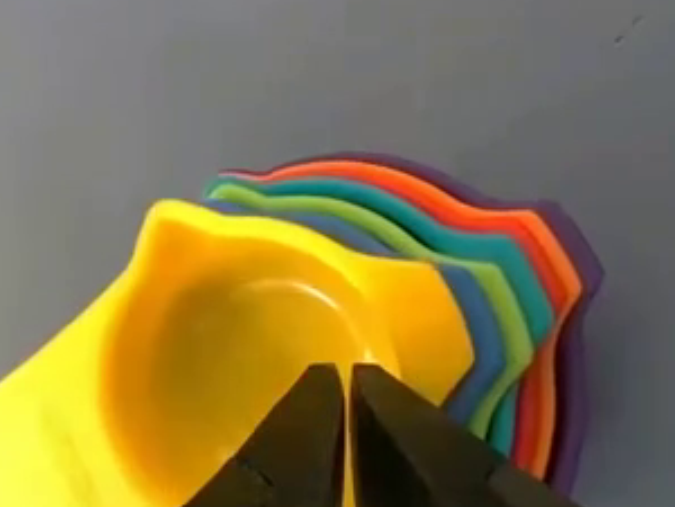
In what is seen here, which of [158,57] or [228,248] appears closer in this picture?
[228,248]

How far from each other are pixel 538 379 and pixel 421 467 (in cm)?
5.2

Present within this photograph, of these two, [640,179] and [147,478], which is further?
[640,179]

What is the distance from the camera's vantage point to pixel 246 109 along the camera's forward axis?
205 mm

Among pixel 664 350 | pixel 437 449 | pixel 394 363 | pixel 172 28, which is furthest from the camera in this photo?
pixel 172 28

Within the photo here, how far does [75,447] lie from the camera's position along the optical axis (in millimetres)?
124

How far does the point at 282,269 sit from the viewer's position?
0.399 feet

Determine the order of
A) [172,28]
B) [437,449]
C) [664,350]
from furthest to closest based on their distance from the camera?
1. [172,28]
2. [664,350]
3. [437,449]

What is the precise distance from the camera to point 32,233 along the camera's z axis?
23.2 centimetres

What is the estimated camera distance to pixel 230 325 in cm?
12.7

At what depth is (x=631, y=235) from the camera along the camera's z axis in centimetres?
16.2

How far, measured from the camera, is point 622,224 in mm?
163

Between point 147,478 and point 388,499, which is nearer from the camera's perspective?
point 388,499

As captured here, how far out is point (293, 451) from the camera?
74mm

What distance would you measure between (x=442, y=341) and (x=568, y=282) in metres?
0.023

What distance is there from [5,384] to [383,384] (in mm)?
77

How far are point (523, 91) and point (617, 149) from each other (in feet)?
0.084

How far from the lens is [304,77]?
0.654ft

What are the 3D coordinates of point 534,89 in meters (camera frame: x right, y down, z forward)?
(0.045, -0.038, 0.175)

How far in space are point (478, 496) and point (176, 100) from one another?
0.578ft

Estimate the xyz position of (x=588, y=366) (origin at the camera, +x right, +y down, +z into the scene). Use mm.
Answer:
(54, 24, 162)

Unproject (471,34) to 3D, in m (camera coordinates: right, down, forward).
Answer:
(0.032, -0.053, 0.183)

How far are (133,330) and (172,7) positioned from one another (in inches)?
5.30
